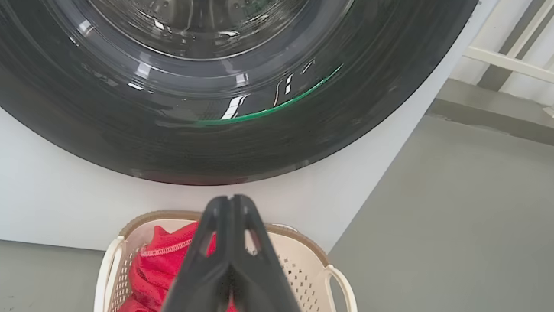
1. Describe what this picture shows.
A dark gripper points towards a pale basket holding red fabric, in front of a white washing machine with a large round door.
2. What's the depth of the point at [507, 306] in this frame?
79.2 cm
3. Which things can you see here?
A white machine with a round dark door, a basket, red cloth, a dark gripper and some pale railings.
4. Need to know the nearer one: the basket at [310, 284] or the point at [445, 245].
the basket at [310, 284]
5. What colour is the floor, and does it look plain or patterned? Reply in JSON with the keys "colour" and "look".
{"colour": "grey", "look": "plain"}
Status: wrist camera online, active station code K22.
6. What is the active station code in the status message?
The active station code is K22.
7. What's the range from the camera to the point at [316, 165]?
49.4 cm
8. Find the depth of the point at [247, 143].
41.1 cm
